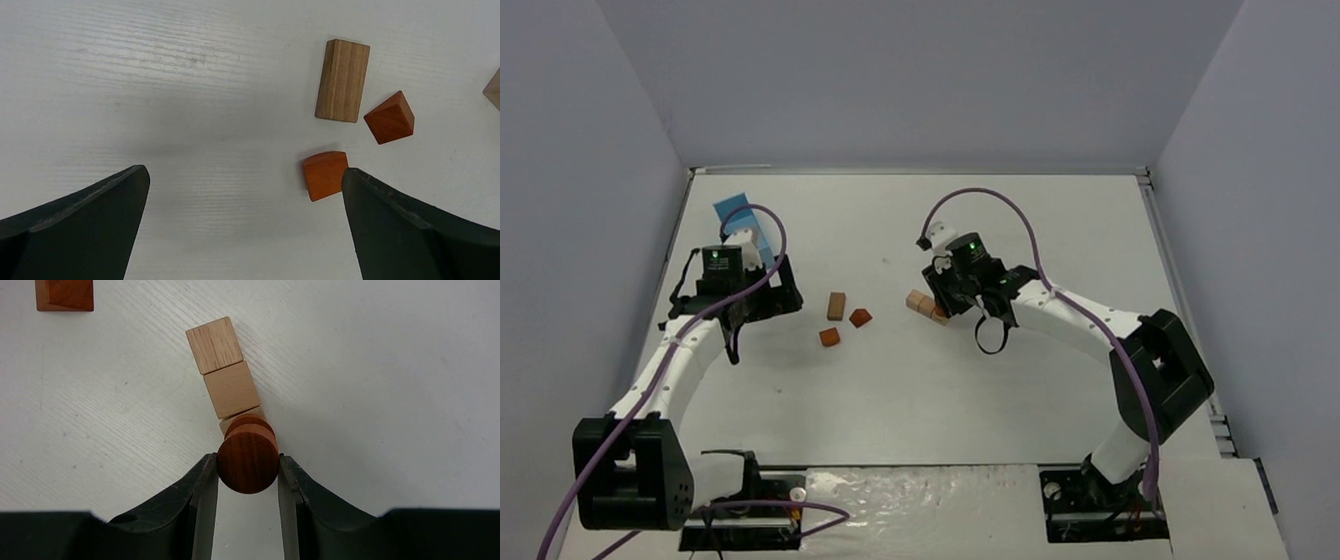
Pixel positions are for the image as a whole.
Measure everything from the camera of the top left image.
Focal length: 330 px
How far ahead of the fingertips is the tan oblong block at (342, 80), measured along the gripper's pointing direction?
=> 105 mm
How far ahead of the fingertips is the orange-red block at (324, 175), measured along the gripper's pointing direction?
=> 53 mm
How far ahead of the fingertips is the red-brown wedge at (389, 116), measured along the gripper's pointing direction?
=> 95 mm
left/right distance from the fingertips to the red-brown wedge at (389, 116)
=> right: 110 mm
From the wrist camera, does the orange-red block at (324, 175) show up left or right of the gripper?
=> right
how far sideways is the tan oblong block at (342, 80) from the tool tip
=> right: 68 mm
